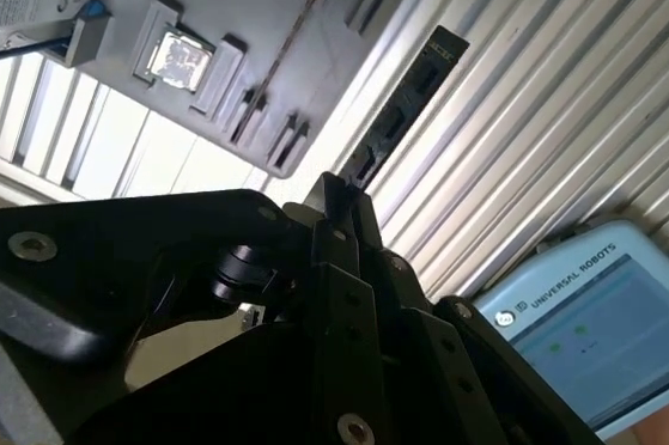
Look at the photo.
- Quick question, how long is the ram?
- 52 mm
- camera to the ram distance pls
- 136 mm
